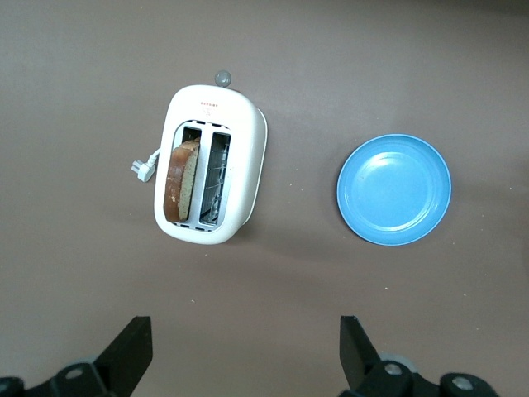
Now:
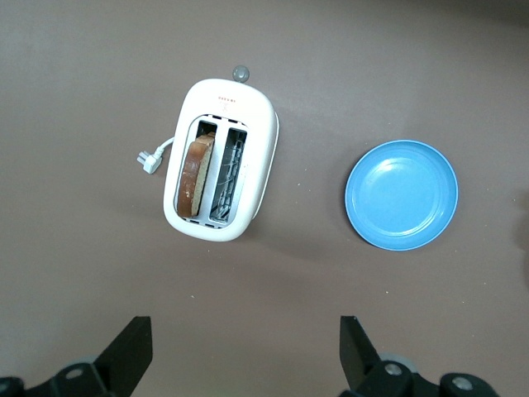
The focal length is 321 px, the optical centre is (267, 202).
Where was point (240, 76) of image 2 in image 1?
[223, 81]
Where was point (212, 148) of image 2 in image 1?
[197, 153]
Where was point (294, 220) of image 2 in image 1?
[288, 220]
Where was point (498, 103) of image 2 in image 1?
[486, 92]
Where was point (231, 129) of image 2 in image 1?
[215, 133]
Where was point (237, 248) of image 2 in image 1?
[233, 251]
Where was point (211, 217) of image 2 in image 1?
[201, 220]
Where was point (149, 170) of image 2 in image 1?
[143, 178]
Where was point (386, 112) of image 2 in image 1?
[374, 107]
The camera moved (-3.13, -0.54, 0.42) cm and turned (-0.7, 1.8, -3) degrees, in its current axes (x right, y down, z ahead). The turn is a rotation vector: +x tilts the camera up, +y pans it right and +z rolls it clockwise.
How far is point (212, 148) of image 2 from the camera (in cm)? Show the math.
Match in image 1: (197, 153)
Lens distortion: small
Without the rotation = (197, 153) rotated by (0.7, -1.8, 3) degrees = (189, 145)
Parallax in x = 189 - 212 = -23 px
Pixels from centre = 189 - 267 = -78 px
Depth = (focal length * move right - pixels from centre * move ahead) / parallax = (321 * (-3.13) - (-78) * 0.42) / (-23) = (-1004.73 - (-32.76)) / (-23) = -971.97 / (-23) = 42.3 cm
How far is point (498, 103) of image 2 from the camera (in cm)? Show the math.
Match in image 1: (486, 92)
Lens distortion: small
Without the rotation = (486, 92) rotated by (0.7, -1.8, 3) degrees = (478, 101)
Parallax in x = 478 - 498 = -20 px
Pixels from centre = 478 - 267 = 211 px
Depth = (focal length * move right - pixels from centre * move ahead) / parallax = (321 * (-3.13) - 211 * 0.42) / (-20) = (-1004.73 - 88.62) / (-20) = -1093.35 / (-20) = 54.7 cm
